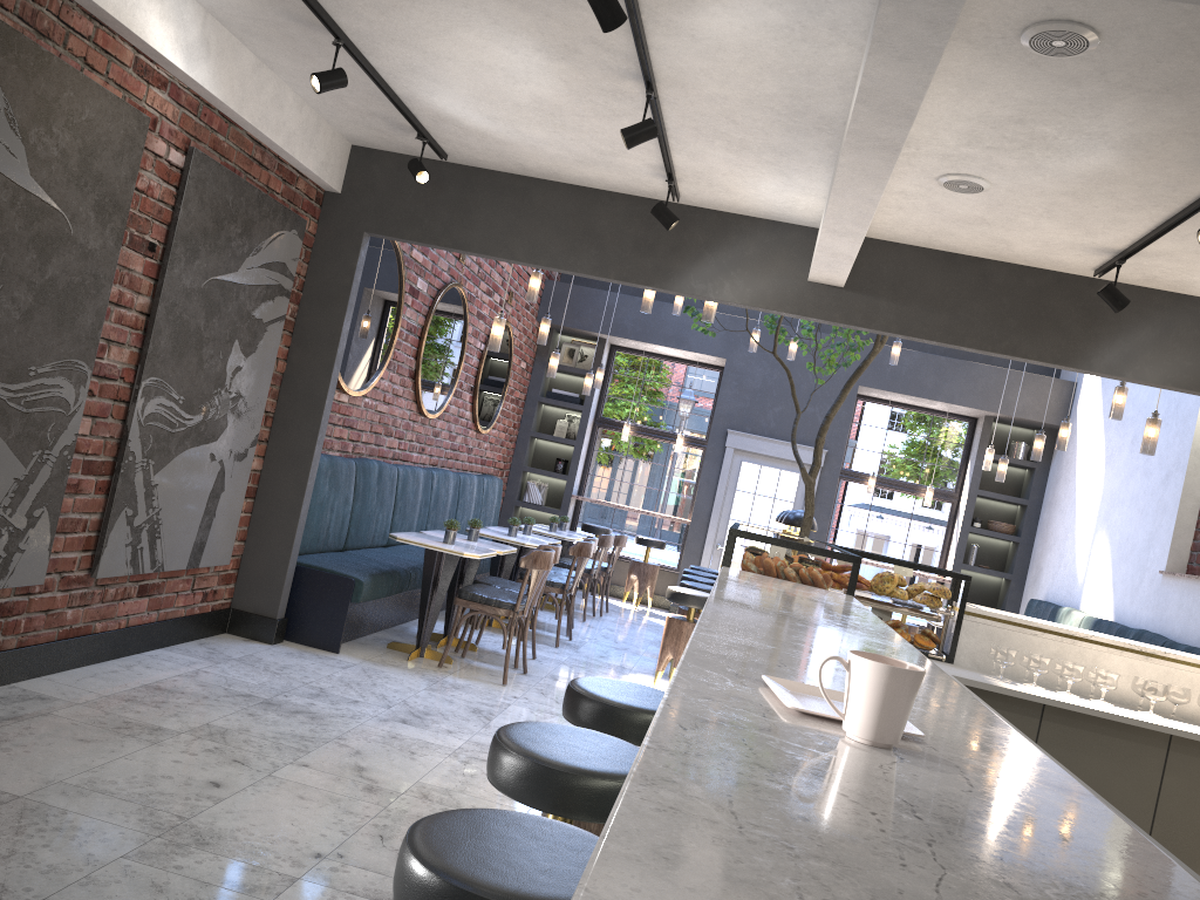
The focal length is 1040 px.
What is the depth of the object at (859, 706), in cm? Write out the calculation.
Endpoints: (763, 676), (910, 713)
Real span ≈ 19.0 cm
Span in pixels = sqrt((910 - 763)^2 + (713 - 676)^2) = 152 px
Distance = focal length * real span / span in pixels = 1040 * 19.0 / 152 = 130.0 cm
